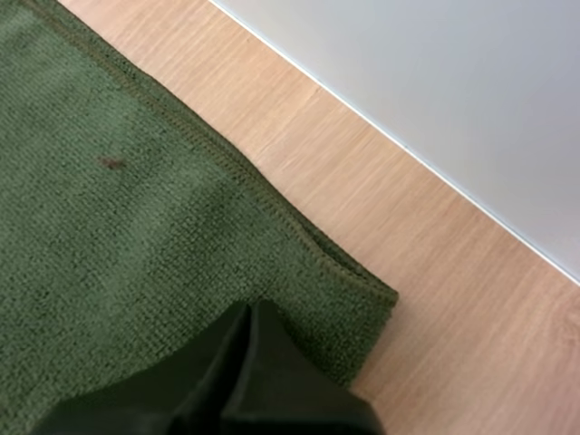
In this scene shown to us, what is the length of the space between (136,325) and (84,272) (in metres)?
0.029

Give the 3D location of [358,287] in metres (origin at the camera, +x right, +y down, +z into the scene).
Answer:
(0.022, 0.023, 0.120)

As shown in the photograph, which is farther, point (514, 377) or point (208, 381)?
point (514, 377)

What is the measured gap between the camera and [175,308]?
0.398ft

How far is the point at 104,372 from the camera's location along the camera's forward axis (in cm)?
11.6

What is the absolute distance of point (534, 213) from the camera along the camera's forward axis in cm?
12.0

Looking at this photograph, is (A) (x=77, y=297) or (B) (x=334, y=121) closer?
(A) (x=77, y=297)

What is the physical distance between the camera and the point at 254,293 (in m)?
0.122

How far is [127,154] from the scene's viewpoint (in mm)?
140

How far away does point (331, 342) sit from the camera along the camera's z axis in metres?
0.115

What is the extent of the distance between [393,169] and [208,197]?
0.237 feet

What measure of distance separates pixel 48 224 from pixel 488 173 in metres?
0.164

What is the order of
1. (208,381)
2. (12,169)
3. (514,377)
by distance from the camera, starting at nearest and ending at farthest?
(208,381)
(514,377)
(12,169)

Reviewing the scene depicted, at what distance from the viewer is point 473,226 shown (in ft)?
0.422

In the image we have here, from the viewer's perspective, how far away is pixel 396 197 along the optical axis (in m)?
0.134

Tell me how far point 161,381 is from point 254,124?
0.111 metres

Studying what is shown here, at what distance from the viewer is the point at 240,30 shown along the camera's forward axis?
164mm

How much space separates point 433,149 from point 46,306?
0.152m

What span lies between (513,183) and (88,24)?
0.205m

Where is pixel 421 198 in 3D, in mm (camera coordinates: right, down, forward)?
(49, -9, 133)

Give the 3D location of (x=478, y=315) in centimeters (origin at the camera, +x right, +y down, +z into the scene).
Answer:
(6.3, 3.2, 11.9)

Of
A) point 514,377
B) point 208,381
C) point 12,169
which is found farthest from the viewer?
point 12,169

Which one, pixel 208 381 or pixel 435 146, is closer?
pixel 208 381
